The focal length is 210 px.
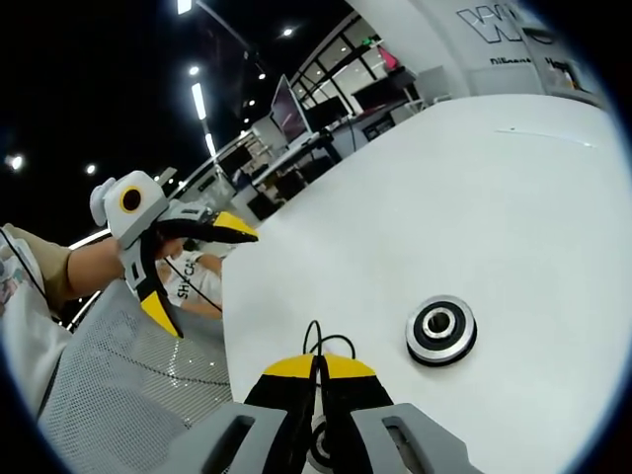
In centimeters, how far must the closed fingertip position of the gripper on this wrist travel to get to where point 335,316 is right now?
5.5

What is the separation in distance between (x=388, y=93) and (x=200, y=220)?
8.098 ft

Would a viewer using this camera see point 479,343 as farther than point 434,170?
No

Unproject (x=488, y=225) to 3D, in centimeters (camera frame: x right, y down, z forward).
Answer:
(15.6, -2.4, 14.5)

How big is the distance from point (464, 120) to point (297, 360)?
590 millimetres

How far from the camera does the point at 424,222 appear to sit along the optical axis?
0.200m

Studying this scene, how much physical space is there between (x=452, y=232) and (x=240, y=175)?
296.3 cm

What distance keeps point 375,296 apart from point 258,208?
2.848m

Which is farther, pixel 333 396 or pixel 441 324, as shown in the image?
pixel 441 324

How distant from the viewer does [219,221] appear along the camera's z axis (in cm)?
17.8

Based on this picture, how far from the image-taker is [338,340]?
0.518 feet

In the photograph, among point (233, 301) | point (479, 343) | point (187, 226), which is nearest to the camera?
point (479, 343)

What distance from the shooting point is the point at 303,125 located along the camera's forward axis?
0.540m

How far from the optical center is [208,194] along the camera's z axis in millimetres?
3388

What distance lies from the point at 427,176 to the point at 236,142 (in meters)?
4.133

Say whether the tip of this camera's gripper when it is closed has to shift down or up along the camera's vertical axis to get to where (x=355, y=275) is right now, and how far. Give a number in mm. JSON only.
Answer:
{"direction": "up", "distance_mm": 38}

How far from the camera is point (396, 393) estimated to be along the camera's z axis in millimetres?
101

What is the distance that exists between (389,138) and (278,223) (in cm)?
39.7

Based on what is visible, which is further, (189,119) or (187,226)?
(189,119)

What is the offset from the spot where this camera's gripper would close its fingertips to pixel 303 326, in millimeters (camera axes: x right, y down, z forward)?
(-18, 10, 64)

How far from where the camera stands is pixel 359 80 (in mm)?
2308

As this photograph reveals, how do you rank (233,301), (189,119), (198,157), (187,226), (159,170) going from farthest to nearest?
1. (198,157)
2. (159,170)
3. (189,119)
4. (233,301)
5. (187,226)

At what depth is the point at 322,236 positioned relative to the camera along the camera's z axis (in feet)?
0.981

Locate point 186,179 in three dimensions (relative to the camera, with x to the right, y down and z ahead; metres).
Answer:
(-2.739, -1.492, 3.523)

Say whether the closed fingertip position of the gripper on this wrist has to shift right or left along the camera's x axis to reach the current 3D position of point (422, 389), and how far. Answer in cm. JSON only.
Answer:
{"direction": "right", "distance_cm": 5.8}

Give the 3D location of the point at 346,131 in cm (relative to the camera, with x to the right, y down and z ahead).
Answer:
(23.5, -101.8, 156.7)

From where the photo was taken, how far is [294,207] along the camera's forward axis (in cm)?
47.7
